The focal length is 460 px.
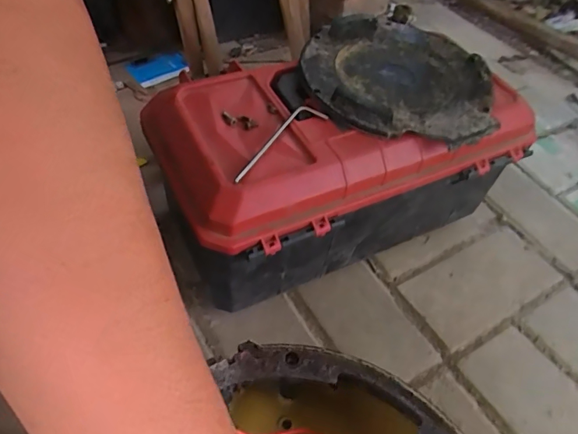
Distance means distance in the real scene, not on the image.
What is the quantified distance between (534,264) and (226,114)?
16.06 inches

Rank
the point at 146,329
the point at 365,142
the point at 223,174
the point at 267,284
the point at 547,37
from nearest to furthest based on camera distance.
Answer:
the point at 146,329 → the point at 223,174 → the point at 365,142 → the point at 267,284 → the point at 547,37

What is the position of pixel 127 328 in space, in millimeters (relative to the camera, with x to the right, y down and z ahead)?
(-39, 27, 109)

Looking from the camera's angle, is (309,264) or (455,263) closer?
(309,264)

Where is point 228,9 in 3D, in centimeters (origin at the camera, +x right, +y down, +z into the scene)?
(-11.2, -38.1, 83.8)

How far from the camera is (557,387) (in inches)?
17.55

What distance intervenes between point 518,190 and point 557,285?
154 mm

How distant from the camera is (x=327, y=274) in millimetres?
501

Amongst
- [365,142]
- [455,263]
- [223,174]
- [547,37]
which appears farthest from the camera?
[547,37]

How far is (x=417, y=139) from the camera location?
402 millimetres

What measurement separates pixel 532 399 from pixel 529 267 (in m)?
0.168

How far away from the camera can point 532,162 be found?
671mm

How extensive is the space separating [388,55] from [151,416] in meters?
0.448

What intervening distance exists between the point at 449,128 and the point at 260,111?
16.7 centimetres

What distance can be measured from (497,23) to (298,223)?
0.913m

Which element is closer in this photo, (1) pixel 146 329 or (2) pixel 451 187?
(1) pixel 146 329

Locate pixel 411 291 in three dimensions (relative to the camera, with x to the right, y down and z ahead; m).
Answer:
(0.135, 0.082, 0.507)

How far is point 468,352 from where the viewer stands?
46.4 cm

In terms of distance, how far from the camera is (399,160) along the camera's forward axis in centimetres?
39.6

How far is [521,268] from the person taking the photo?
0.543m

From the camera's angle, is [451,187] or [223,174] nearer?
[223,174]

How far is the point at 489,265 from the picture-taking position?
54.2 centimetres

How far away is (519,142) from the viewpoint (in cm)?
45.6
